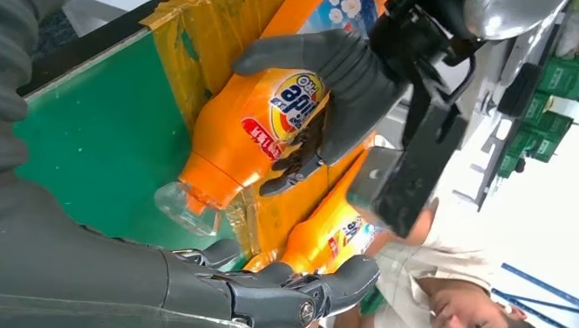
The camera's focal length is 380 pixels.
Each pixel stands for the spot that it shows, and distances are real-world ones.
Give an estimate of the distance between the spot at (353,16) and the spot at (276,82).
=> Approximately 0.093 metres
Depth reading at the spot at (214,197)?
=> Approximately 0.304 metres
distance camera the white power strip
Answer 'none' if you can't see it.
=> none
